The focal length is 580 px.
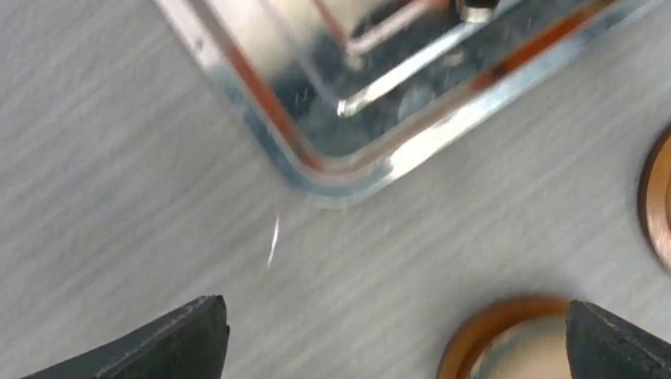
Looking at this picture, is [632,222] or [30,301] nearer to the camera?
[632,222]

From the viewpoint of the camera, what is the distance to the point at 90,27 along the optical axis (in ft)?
1.051

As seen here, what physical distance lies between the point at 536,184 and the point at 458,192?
4.2cm

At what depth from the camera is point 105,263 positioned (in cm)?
32.8

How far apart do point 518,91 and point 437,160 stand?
55mm

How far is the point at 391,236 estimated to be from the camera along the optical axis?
1.026 feet

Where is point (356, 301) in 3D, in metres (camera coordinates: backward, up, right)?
(-0.317, -0.062, 0.012)

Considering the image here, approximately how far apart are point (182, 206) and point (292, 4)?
0.121m

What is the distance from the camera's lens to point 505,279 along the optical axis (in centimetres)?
30.8

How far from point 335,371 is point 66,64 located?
0.708ft

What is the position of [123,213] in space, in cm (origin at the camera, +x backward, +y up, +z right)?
(-32.5, -1.4, -11.2)

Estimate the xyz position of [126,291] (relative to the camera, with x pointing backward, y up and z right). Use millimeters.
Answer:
(-328, -56, -113)

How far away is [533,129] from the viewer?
0.993ft

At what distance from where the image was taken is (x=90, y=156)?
32.5cm

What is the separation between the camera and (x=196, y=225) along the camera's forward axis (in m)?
0.322

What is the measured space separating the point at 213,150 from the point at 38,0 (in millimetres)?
115

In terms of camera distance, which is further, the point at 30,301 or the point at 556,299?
the point at 30,301

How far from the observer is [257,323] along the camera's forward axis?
0.322 m

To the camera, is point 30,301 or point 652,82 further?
point 30,301

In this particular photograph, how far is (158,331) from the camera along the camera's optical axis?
0.118 meters

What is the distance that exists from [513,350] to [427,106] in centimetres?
13.3
